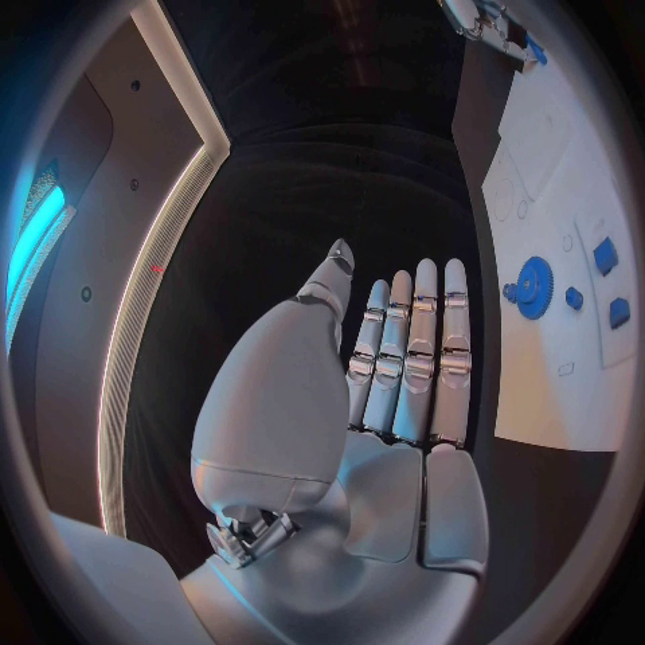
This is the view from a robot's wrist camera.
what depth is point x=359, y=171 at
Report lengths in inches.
About 30.3in
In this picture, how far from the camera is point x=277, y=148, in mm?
About 1044mm
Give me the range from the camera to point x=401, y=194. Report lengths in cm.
About 67.2cm
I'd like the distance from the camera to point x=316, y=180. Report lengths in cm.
About 82.1cm
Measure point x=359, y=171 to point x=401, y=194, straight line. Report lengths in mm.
About 240mm
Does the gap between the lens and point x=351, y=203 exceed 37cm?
Yes
